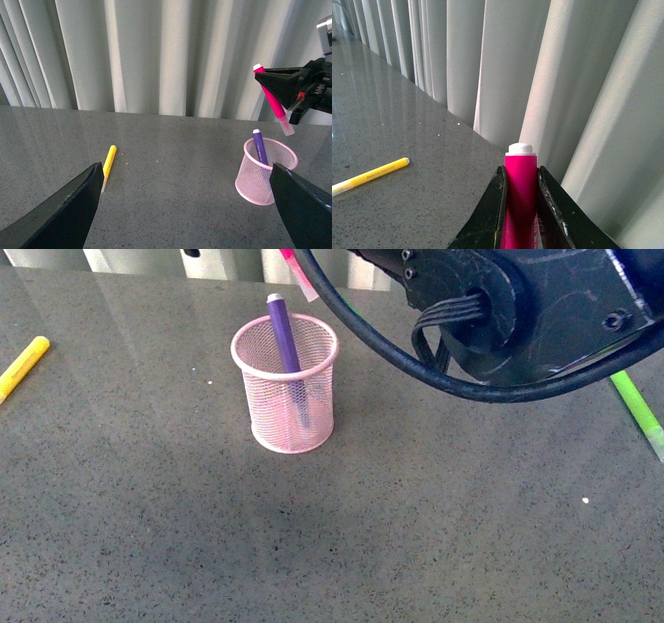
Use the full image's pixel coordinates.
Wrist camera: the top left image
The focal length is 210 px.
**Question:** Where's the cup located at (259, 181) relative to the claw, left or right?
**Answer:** right

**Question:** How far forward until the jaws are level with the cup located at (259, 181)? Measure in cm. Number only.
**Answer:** 18.3

